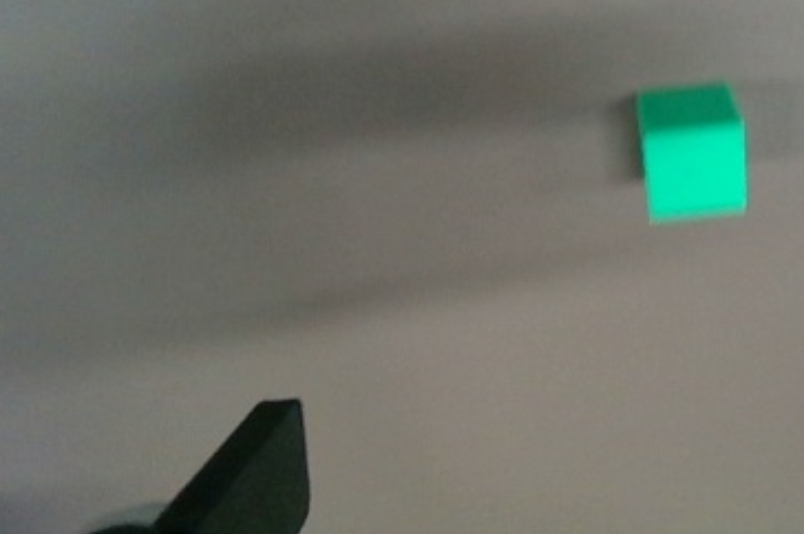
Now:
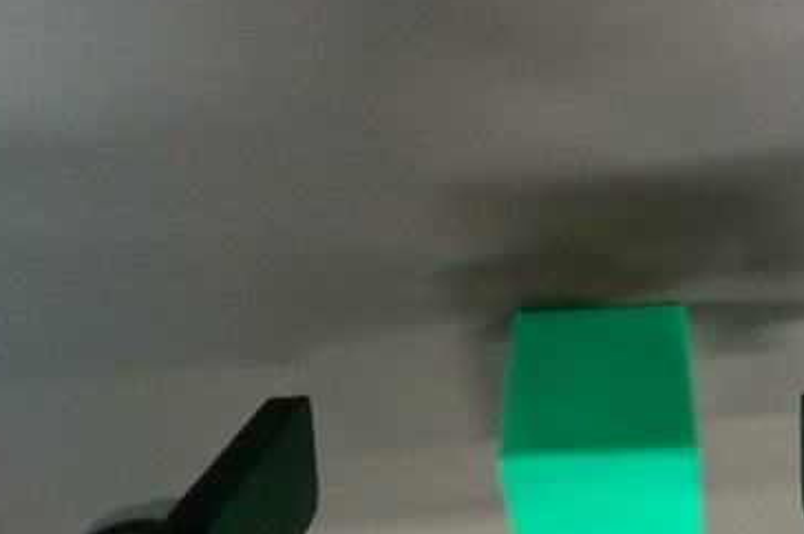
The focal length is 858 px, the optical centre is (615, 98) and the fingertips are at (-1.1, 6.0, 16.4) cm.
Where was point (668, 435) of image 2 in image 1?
[726, 115]
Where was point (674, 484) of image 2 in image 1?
[730, 146]
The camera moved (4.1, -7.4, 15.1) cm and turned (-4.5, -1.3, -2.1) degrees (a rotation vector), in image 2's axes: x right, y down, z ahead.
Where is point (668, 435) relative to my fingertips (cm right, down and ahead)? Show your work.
In image 1: (726, 115)
Lens distortion: small
Corrected for the turn = (726, 115) rotated by (4.5, 1.3, 2.1) degrees = (747, 52)
Shift in y = 52 − 435 = -383 px
Pixels from centre = 52 − 98 = -46 px
Depth = (focal length × move down − pixels from centre × move ahead) ÷ shift = (858 × (-7.4) − (-46) × 15.1) ÷ (-383) = (-6349.2 − (-694.6)) ÷ (-383) = -5654.6 ÷ (-383) = 14.8 cm
Right of the camera = (x − centre x) × depth ÷ focal length = (668 − 615) × 14.8 ÷ 858 = 0.9 cm
Down from the camera = (y − centre y) × depth ÷ focal length = (435 − 98) × 14.8 ÷ 858 = 5.8 cm
From the fingertips = (right, down, depth) − fingertips = (0.9, 5.8, 14.8) − (-1.1, 6.0, 16.4) = (2.0, -0.2, -1.6) cm
Between the fingers? yes
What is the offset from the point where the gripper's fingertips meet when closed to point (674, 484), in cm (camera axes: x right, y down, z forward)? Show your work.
In image 1: (730, 146)
Lens distortion: small
Corrected for the turn = (730, 146) rotated by (4.5, 1.3, 2.1) degrees = (749, 83)
Shift in y = 83 − 484 = -401 px
Pixels from centre = 83 − 98 = -15 px
Depth = (focal length × move down − pixels from centre × move ahead) ÷ shift = (858 × (-7.4) − (-15) × 15.1) ÷ (-401) = (-6349.2 − (-226.5)) ÷ (-401) = -6122.7 ÷ (-401) = 15.3 cm
Right of the camera = (x − centre x) × depth ÷ focal length = (674 − 615) × 15.3 ÷ 858 = 1.1 cm
Down from the camera = (y − centre y) × depth ÷ focal length = (484 − 98) × 15.3 ÷ 858 = 6.9 cm
From the fingertips = (right, down, depth) − fingertips = (1.1, 6.9, 15.3) − (-1.1, 6.0, 16.4) = (2.2, 0.9, -1.1) cm
Between the fingers? maybe
